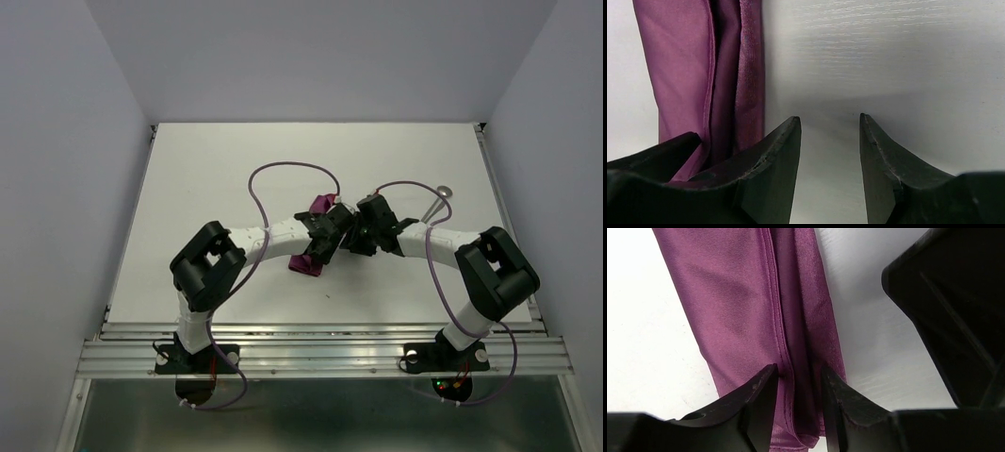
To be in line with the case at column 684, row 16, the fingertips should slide 8.2 cm left.
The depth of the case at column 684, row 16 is 16.2 cm.
